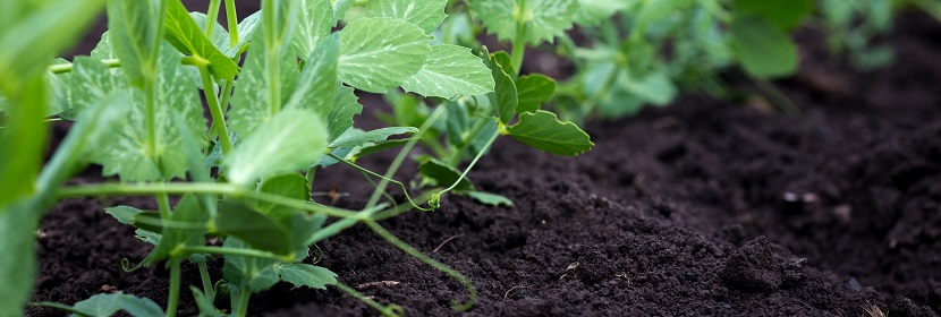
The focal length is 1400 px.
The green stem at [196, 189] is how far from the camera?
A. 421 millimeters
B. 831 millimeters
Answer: A
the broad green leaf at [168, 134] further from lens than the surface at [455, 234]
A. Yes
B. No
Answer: B
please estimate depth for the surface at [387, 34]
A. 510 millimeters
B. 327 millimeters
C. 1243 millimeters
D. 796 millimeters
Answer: A
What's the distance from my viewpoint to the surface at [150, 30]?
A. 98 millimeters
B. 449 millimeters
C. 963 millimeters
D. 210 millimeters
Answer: B
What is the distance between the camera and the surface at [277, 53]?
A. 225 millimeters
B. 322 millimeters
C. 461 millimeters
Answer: C
